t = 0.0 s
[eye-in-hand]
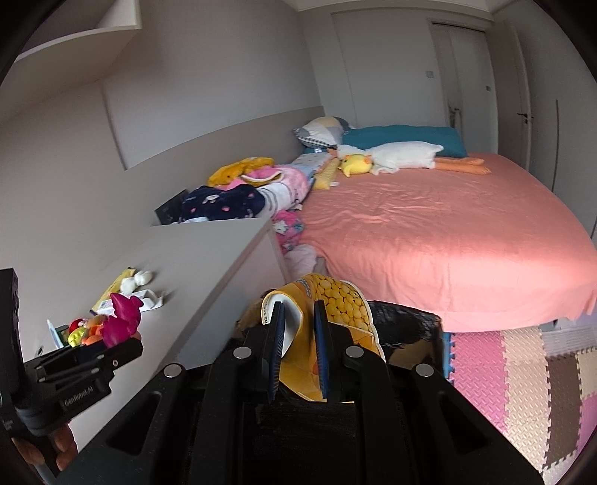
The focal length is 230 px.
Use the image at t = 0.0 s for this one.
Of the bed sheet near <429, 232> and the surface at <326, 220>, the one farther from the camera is the surface at <326, 220>.
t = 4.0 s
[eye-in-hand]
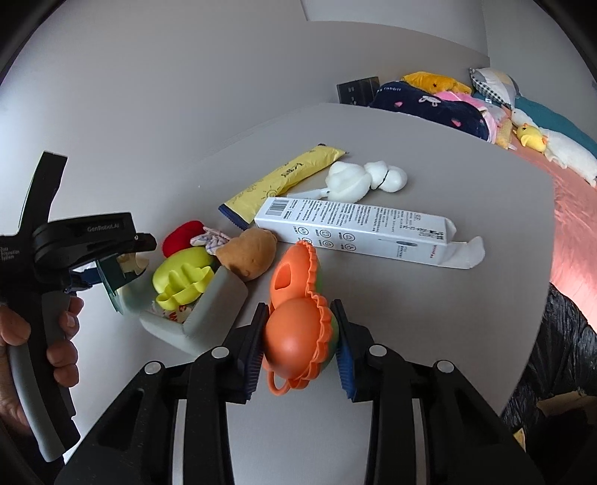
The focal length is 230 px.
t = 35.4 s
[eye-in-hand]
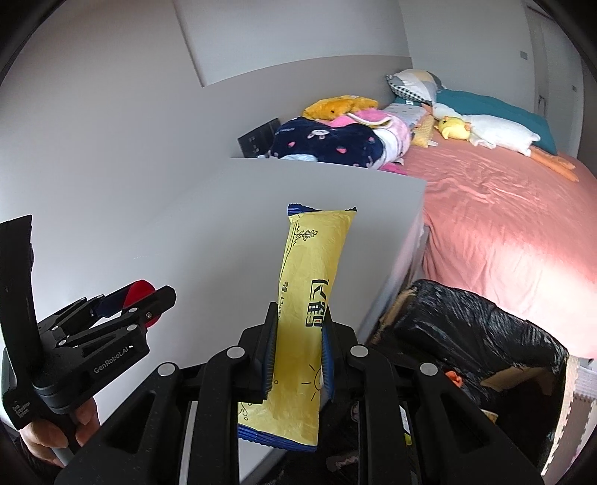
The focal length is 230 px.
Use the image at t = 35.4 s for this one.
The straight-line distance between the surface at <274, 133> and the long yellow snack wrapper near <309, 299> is 67 centimetres.
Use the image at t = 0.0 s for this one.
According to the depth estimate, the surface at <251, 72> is 110 centimetres from the camera.
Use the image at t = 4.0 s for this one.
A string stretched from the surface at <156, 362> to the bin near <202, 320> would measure 6 centimetres.
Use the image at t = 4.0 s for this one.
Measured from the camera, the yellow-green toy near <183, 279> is 15 centimetres away.
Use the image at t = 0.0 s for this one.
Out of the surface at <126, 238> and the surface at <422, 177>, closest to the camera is the surface at <126, 238>.
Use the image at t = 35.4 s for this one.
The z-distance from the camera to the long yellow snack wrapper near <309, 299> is 11 centimetres.
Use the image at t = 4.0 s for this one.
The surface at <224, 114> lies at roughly 34 centimetres from the camera.
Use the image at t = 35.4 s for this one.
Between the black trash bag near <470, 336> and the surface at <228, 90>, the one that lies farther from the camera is the surface at <228, 90>.
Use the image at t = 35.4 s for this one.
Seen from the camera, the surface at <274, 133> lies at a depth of 65 centimetres.
